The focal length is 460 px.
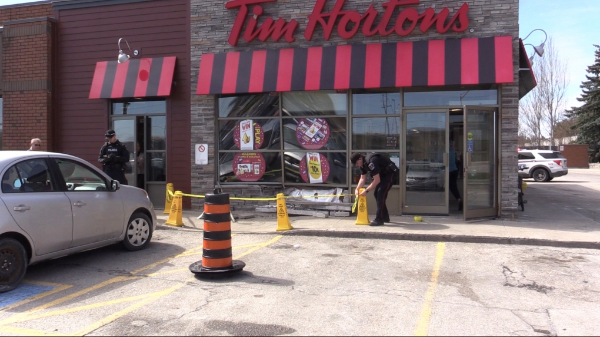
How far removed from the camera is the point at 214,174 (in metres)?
11.7

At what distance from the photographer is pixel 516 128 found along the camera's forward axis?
986 centimetres

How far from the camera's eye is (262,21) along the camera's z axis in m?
11.3

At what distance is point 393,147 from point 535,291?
18.0 feet

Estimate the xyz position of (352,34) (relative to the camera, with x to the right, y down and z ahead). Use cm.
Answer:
(118, -303, 1045)

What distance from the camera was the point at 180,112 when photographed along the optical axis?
1195cm

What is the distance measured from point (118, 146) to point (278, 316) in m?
6.64

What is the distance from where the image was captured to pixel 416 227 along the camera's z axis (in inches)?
360

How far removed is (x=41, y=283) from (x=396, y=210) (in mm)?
7216

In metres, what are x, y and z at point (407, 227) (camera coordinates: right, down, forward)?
(2.11, 1.16, 9.08)

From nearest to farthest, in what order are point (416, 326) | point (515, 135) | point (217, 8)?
point (416, 326), point (515, 135), point (217, 8)

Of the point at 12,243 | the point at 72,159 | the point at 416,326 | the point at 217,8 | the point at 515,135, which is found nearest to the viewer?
the point at 416,326

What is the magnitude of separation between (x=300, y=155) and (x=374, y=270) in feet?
17.2

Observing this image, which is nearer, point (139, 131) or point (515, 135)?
point (515, 135)

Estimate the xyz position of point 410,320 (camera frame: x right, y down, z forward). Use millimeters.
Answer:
(1077, 1477, 4488)

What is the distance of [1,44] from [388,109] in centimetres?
1111

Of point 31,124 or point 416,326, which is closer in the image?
point 416,326

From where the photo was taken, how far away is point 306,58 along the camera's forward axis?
35.3ft

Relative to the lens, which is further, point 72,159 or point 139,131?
point 139,131

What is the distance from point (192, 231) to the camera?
9.46 metres

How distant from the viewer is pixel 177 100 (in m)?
12.0

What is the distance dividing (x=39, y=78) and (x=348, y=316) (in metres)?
11.9

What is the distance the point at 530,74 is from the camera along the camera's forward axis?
1037cm
